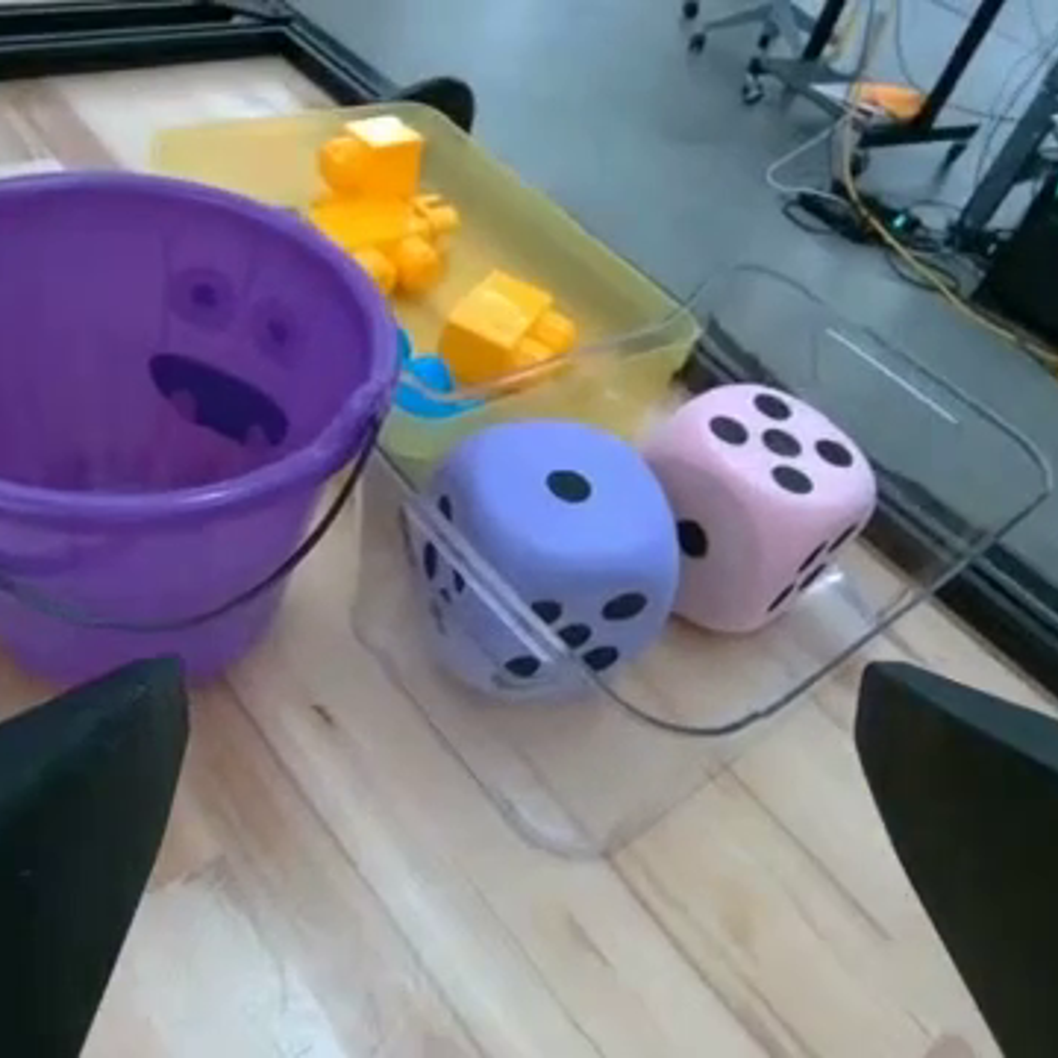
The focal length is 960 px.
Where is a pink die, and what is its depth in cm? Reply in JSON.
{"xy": [768, 480], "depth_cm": 37.7}
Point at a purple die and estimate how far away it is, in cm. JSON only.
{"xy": [545, 495], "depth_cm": 34.2}
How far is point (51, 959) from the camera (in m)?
0.078
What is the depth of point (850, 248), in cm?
274.8
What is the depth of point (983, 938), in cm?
8.7
